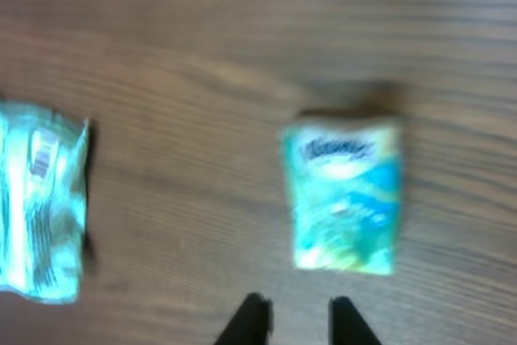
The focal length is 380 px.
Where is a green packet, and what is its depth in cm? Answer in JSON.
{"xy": [26, 143], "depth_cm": 21.5}
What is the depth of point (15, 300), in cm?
31.1
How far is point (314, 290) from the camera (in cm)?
23.2
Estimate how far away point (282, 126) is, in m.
0.20
